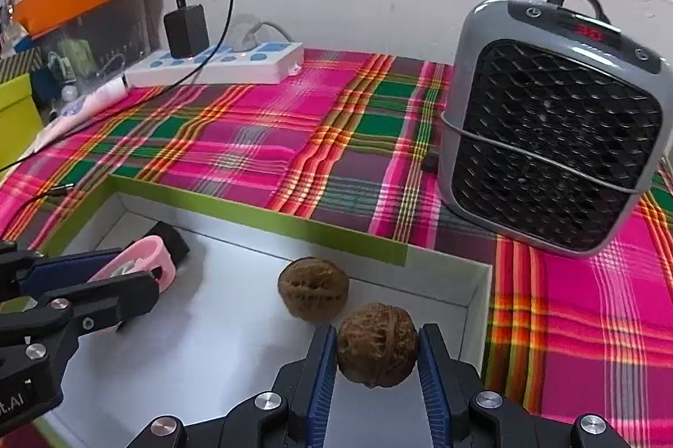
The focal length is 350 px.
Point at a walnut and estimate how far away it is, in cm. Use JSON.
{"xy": [377, 340], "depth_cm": 10.7}
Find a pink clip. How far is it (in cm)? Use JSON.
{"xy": [146, 253], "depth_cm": 13.1}
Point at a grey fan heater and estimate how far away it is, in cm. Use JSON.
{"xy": [560, 117], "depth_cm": 13.2}
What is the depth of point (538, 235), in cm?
17.7
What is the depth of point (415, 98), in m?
0.32
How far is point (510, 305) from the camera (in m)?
0.17
